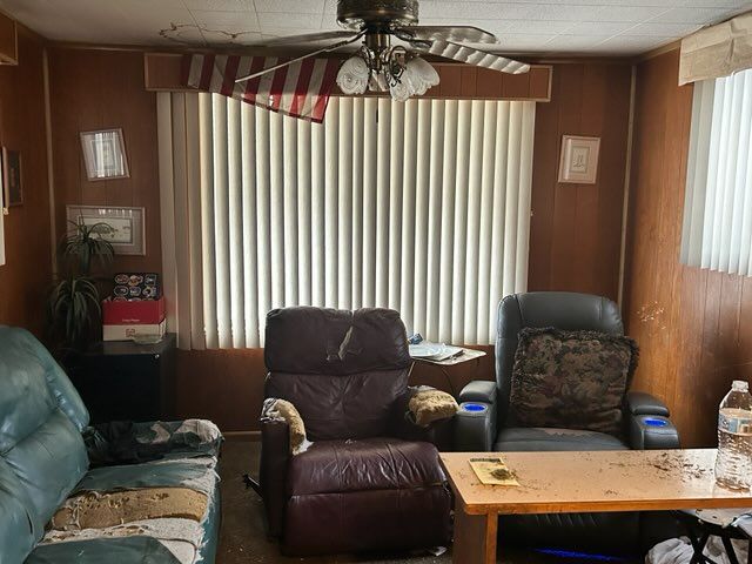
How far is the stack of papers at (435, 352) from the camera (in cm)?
408.6
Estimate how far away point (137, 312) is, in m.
4.090
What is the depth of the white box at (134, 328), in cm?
409.8
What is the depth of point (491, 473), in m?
2.545
